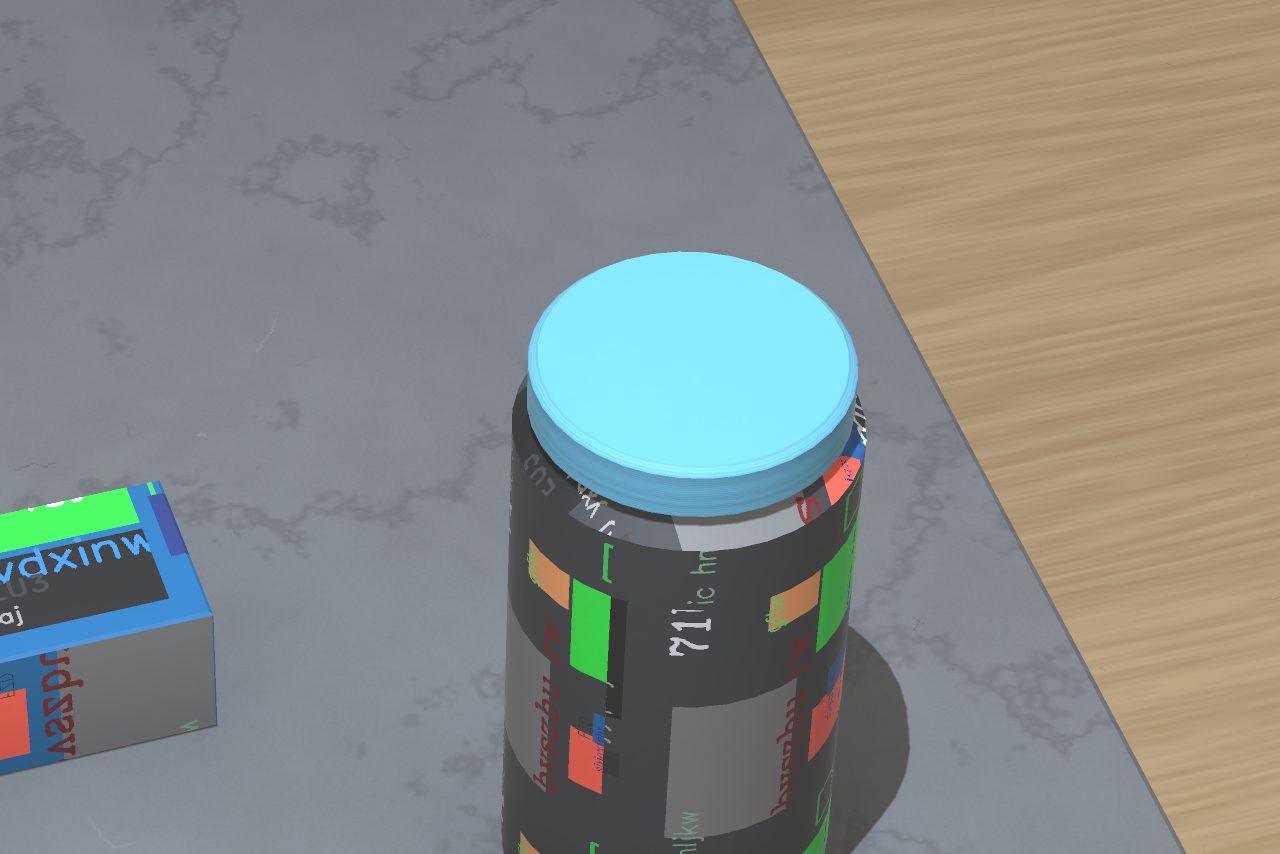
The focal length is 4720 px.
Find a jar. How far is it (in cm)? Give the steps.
Pixel: (679, 563)
Endpoints: (509, 550), (854, 559)
Size in pixels = sqrt((854 - 509)^2 + (559 - 550)^2) = 345 px
Physical size ≈ 7.3 cm
Distance = focal length * physical size / size in pixels = 4720 * 7.3 / 345 = 99.9 cm
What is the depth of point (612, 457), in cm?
96.3
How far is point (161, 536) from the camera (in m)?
1.100
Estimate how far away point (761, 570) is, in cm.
97.9
